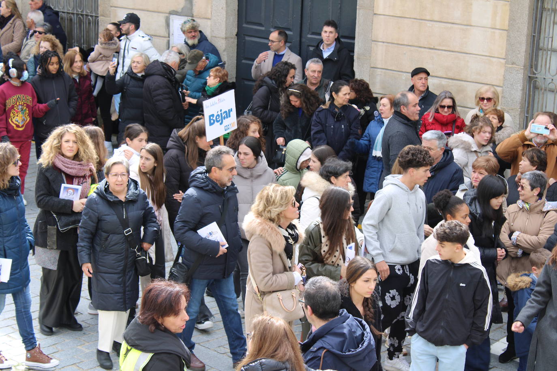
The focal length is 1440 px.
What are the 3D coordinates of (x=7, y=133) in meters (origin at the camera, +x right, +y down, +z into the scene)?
(-3.83, -0.73, 20.33)

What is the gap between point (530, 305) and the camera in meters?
10.8

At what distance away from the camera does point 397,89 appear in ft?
70.5

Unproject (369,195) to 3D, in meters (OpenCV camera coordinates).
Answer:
(1.38, 0.15, 21.70)

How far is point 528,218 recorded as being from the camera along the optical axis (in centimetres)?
1352

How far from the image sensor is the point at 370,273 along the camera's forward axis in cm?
1016

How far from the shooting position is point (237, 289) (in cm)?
1491

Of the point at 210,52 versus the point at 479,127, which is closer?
the point at 479,127

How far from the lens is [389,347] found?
12703mm

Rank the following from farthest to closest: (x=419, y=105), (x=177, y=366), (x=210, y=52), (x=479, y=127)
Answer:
(x=210, y=52) > (x=419, y=105) > (x=479, y=127) > (x=177, y=366)

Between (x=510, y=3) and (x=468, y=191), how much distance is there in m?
6.32

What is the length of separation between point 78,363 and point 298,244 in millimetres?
2220

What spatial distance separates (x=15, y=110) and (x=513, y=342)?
9679mm

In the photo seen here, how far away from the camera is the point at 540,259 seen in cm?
1234

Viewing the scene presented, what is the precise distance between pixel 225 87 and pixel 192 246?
954 centimetres

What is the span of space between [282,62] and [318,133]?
204cm

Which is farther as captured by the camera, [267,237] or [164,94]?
[164,94]

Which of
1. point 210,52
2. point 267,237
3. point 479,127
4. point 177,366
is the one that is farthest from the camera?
point 210,52

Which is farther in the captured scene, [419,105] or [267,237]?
[419,105]

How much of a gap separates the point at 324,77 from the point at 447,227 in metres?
11.2

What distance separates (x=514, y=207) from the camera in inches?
542

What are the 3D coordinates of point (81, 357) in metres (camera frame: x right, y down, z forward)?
(-1.72, 1.50, 12.56)

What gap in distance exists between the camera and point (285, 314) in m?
11.1
